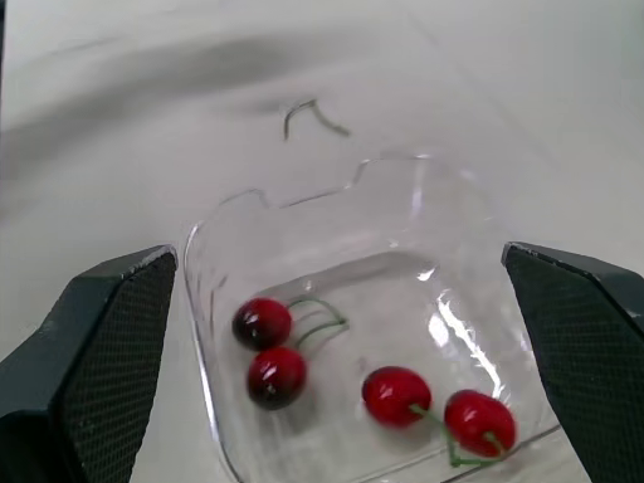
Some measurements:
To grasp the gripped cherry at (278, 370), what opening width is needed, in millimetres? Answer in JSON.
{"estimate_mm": 28}

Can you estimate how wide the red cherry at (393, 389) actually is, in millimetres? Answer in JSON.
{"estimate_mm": 30}

